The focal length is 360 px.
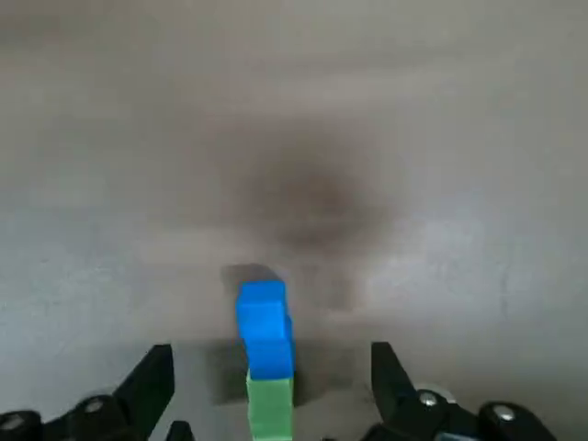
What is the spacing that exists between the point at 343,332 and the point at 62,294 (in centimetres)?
13.5

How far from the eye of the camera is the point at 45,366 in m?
0.182

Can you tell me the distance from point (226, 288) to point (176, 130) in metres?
0.073

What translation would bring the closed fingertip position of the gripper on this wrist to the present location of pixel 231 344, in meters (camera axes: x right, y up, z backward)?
(-0.023, -0.005, -0.019)

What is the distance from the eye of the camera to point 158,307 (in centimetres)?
16.9

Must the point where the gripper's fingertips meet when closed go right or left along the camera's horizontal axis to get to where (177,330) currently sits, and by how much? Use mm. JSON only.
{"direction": "left", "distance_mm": 49}

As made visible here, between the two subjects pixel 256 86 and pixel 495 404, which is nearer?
pixel 495 404

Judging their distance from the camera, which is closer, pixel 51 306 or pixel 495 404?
pixel 495 404

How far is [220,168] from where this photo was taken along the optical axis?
0.148 meters

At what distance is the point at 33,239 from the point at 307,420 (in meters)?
0.161

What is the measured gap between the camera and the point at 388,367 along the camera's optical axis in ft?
0.381

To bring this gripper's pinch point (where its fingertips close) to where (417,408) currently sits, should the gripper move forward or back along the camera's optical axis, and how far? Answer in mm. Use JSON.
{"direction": "back", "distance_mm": 63}

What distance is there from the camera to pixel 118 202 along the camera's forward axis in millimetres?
154

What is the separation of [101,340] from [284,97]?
0.147 meters

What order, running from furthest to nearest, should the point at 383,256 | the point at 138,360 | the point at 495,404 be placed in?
the point at 138,360 > the point at 383,256 > the point at 495,404

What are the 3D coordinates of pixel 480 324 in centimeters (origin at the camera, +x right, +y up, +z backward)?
(8.8, -4.9, -16.8)

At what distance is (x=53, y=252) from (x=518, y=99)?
8.21 inches

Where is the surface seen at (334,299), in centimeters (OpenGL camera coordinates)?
(1.8, -3.6, -16.5)

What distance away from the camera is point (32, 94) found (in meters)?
0.141

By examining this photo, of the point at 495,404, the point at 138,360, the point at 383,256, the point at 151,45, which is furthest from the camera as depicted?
the point at 138,360

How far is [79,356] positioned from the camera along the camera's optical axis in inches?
7.06

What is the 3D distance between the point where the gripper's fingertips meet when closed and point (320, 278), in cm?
3.6

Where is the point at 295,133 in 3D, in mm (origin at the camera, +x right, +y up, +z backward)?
(0, 36, -143)

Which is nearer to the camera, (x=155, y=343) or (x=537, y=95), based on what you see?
(x=537, y=95)

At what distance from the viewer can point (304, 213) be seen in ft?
0.503

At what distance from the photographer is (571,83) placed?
13.5 centimetres

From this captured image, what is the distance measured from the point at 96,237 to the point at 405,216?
5.42 inches
